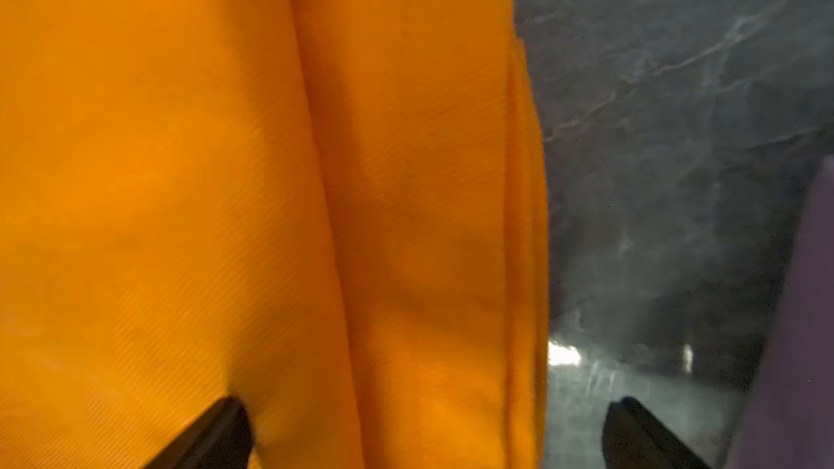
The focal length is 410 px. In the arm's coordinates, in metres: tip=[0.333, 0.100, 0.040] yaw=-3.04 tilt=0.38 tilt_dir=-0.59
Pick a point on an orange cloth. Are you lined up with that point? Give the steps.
Orange cloth: pixel (83, 150)
Going straight down, the gripper lands at: (427, 408)
Offset right in the picture: about -0.078 m
Offset up in the picture: about 0.058 m
Picture right, in the arm's axes = (cos(yaw), sin(yaw)) = (cos(-3.04), sin(-3.04)) = (-0.995, -0.101)
Picture up, in the arm's axes = (-sin(yaw), cos(yaw)) = (0.101, -0.995)
Move = offset right * picture right + offset up * picture up = -0.078 * (-0.995, -0.101) + 0.058 * (0.101, -0.995) = (0.083, -0.050) m
Goal = tip + move = (0.333, 0.100) + (0.083, -0.050) = (0.416, 0.050) m
Length of the move = sqrt(0.083^2 + (-0.050)^2) = 0.097 m
Lined up (within 0.02 m)? 0.097 >= 0.02, so no
